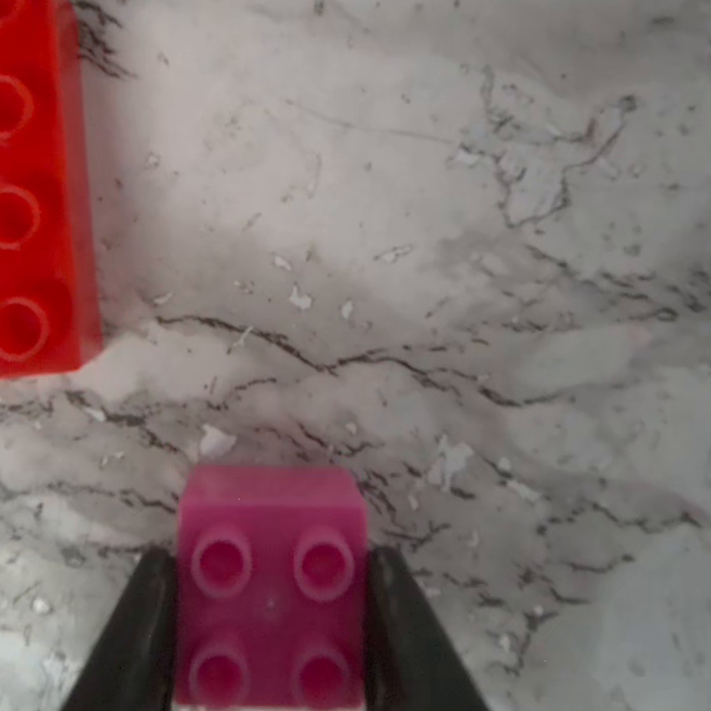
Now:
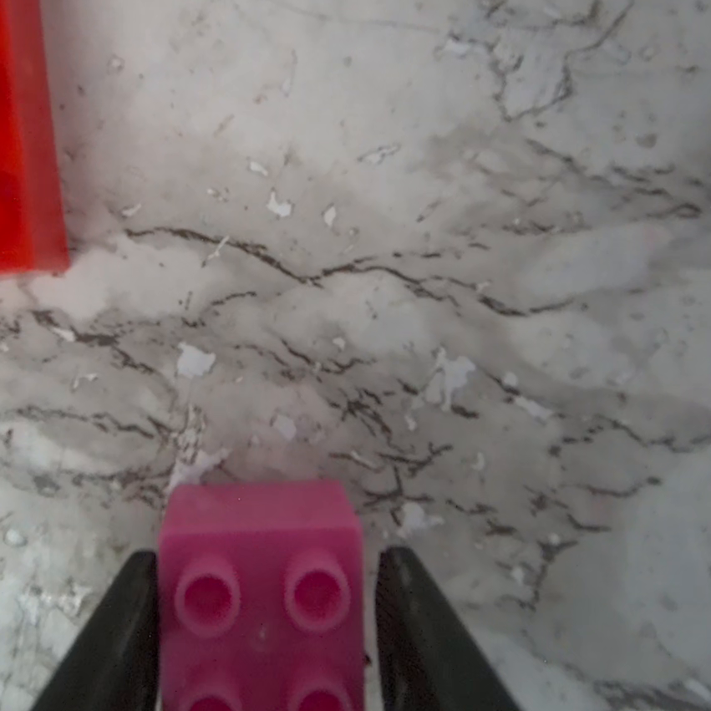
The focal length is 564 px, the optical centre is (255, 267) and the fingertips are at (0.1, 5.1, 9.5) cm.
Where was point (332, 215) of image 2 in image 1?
[348, 309]
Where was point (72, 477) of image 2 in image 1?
[98, 549]
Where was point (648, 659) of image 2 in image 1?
out of view
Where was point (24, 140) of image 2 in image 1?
[75, 248]
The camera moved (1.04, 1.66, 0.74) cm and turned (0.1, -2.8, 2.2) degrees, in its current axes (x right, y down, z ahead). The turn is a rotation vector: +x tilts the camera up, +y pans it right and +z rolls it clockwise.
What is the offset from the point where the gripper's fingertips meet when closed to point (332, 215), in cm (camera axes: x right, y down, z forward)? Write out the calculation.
Same point in image 1: (348, 309)
Lens distortion: small
Corrected for the turn = (348, 309) rotated by (-0.1, 2.8, -2.2) degrees = (378, 306)
Disparity in y = 306 - 215 = 91 px
Pixels from centre = 306 - 267 = 39 px
Depth = (focal length * move down - pixels from centre * move ahead) / disparity = (564 * 1.66 - 39 * 0.74) / 91 = (936.24 - 28.86) / 91 = 907.38 / 91 = 10.0 cm
Right of the camera = (x - centre x) * depth / focal length = (332 - 255) * 10.0 / 564 = 1.4 cm
Down from the camera = (y - centre y) * depth / focal length = (215 - 267) * 10.0 / 564 = -0.9 cm
From the fingertips = (right, down, depth) - fingertips = (1.4, -0.9, 10.0) - (0.1, 5.1, 9.5) = (1.3, -6.0, 0.5) cm
Between the fingers? no
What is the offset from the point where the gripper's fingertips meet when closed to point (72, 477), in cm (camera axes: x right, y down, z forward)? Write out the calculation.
Same point in image 1: (98, 549)
Lens distortion: small
Corrected for the turn = (98, 549) rotated by (-0.1, 2.8, -2.2) degrees = (138, 552)
Disparity in y = 552 - 477 = 75 px
Pixels from centre = 552 - 267 = 285 px
Depth = (focal length * move down - pixels from centre * move ahead) / disparity = (564 * 1.66 - 285 * 0.74) / 75 = (936.24 - 210.9) / 75 = 725.34 / 75 = 9.7 cm
Right of the camera ~ -3.1 cm
Down from the camera ~ 3.4 cm
From the fingertips = (right, down, depth) - fingertips = (-3.1, 3.4, 9.7) - (0.1, 5.1, 9.5) = (-3.2, -1.7, 0.2) cm
Between the fingers? maybe
